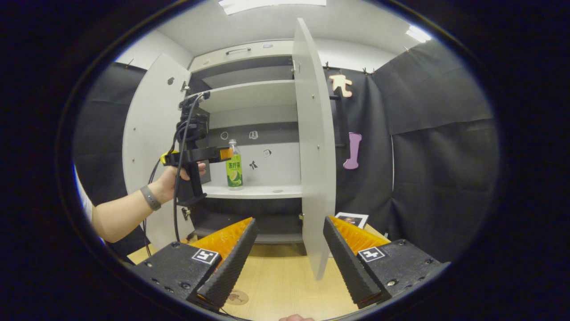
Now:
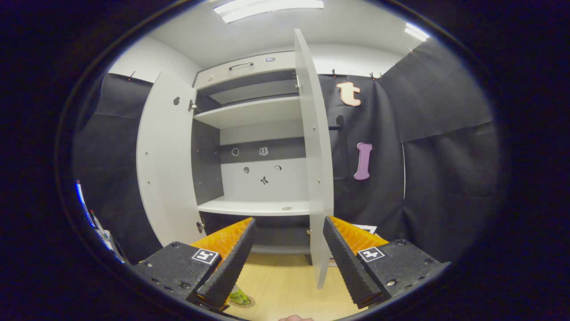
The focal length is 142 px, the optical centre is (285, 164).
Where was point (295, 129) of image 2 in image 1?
[288, 114]
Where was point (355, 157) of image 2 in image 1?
[345, 146]
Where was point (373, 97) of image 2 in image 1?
[364, 91]
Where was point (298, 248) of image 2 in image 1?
[290, 236]
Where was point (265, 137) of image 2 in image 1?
[255, 121]
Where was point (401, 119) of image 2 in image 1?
[391, 112]
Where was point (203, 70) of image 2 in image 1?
[199, 55]
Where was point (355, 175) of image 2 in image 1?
[344, 165]
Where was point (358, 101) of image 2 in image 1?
[349, 93]
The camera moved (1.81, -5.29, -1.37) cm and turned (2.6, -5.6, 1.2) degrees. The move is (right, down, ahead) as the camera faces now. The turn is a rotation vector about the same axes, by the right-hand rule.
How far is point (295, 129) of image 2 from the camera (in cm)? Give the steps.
Same point in image 1: (288, 114)
Lens distortion: too large to triangulate
Depth ≈ 68.7 cm
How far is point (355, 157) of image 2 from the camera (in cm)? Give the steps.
Same point in image 1: (345, 146)
Lens distortion: too large to triangulate
Depth ≈ 87.5 cm
